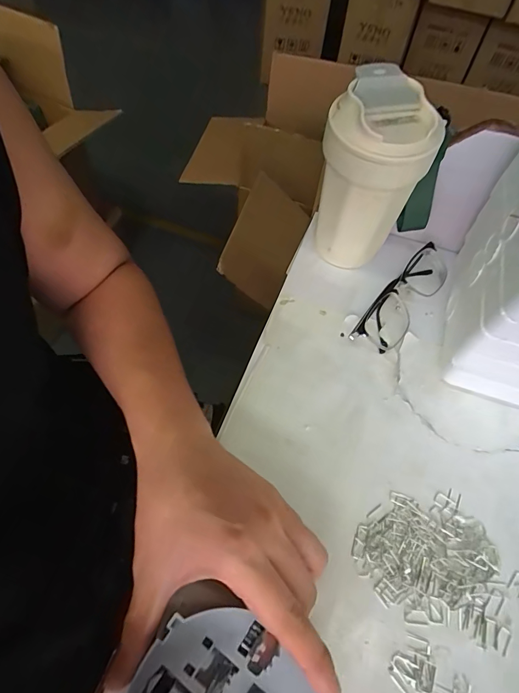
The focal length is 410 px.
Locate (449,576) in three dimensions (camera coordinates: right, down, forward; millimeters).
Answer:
(130, 157, 279)

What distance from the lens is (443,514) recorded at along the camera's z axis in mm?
303

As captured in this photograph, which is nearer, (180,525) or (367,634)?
(180,525)

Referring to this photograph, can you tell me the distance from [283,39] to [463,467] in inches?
81.46

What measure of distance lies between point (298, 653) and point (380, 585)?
0.300 ft

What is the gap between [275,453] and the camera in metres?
0.317

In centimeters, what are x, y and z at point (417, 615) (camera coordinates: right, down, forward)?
(10.4, 17.7, 26.8)

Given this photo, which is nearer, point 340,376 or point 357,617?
point 357,617

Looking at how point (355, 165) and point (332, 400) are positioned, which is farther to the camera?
point (332, 400)

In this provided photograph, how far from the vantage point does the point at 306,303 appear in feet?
1.294

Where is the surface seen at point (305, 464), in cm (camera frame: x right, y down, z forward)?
(3.6, 9.1, 31.6)

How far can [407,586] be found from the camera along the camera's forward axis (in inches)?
10.87

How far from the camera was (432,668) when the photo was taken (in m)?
0.254

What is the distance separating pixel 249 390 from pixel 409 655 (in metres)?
0.207

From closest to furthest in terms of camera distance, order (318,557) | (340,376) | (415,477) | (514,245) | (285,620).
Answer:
(285,620) → (318,557) → (514,245) → (415,477) → (340,376)

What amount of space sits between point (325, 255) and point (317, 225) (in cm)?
3.2

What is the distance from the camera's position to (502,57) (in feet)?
6.861

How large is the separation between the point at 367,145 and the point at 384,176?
3.0 cm

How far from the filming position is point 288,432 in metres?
0.327

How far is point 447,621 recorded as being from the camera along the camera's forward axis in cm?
26.7

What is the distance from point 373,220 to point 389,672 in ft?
1.104

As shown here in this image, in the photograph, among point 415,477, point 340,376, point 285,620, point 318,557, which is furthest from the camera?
point 340,376

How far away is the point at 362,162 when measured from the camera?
0.991ft
